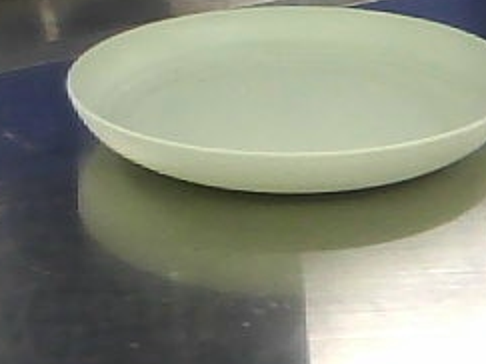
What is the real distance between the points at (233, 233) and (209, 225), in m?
0.01
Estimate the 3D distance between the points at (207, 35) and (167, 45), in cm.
2.8
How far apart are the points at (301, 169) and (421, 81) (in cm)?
17.5
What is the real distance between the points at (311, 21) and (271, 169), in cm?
21.8
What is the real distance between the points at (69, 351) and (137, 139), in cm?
11.6
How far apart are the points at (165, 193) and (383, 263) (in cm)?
10.2
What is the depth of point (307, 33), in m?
0.59
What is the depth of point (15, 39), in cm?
80.6
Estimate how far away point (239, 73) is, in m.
0.57
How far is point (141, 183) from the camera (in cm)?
45.3
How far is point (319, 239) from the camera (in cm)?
41.6
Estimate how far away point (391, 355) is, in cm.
31.9
